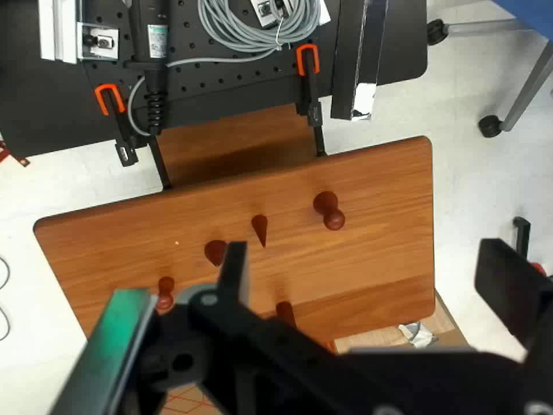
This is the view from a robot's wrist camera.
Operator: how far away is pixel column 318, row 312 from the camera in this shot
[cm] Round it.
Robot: 75 cm.
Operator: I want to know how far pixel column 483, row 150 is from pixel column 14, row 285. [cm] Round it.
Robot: 170 cm.
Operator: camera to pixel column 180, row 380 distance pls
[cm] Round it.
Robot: 11 cm.
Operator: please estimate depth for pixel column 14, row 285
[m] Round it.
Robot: 1.50 m.
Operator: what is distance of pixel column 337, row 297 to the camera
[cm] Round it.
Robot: 73 cm.
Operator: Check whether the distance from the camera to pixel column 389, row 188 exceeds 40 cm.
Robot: Yep.
